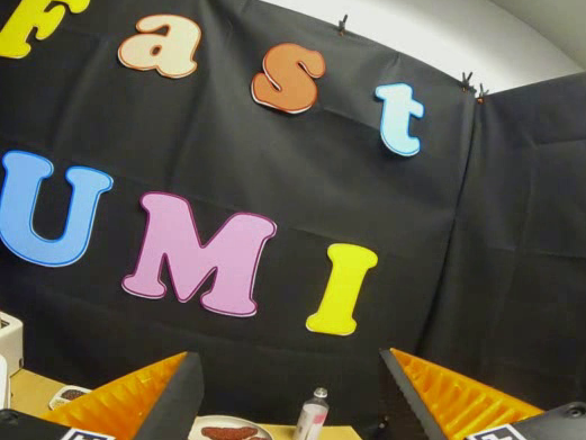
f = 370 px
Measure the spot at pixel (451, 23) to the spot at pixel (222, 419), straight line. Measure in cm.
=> 204.4 cm or so.
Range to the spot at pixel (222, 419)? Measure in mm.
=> Depth: 742 mm.
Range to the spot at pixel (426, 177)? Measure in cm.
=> Around 109.7 cm.
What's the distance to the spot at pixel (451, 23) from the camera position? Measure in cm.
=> Close to 142.5 cm.
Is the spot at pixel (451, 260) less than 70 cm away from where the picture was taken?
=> no
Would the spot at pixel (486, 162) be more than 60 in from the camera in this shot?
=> no
